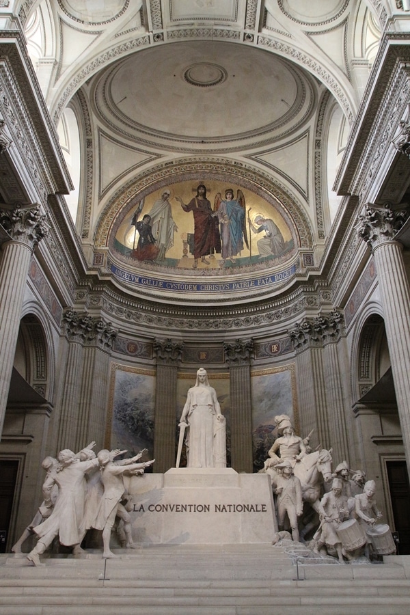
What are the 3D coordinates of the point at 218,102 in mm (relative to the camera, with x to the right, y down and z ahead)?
(488, -7525, 20234)

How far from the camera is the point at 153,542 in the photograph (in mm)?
9570

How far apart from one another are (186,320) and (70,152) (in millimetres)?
7204

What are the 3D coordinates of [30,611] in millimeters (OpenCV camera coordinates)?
(-1971, 3430, 6234)

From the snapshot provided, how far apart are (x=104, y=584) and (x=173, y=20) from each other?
1483 centimetres

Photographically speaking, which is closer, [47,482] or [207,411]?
[47,482]

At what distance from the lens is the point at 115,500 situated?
876 cm

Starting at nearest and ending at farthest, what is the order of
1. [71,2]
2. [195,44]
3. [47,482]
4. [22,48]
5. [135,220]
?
[47,482]
[22,48]
[71,2]
[195,44]
[135,220]

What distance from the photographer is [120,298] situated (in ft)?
63.7

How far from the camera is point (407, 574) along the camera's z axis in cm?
728

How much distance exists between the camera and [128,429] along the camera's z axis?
18234 millimetres

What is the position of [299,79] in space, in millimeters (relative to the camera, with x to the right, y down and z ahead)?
(3123, -7520, 18219)

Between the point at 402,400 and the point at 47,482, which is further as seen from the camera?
the point at 402,400

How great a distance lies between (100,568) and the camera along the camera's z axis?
7.42 metres

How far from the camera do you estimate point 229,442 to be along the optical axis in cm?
1888

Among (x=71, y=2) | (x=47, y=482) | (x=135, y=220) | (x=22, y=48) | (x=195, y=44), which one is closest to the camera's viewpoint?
(x=47, y=482)

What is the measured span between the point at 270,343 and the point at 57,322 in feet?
24.6

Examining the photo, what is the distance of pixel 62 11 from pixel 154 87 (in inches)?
196

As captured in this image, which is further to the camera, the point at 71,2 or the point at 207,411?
the point at 71,2

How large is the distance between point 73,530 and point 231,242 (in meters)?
15.1

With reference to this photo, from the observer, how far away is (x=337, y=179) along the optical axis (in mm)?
14000

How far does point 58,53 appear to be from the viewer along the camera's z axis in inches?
583

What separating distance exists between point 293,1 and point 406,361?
10606mm
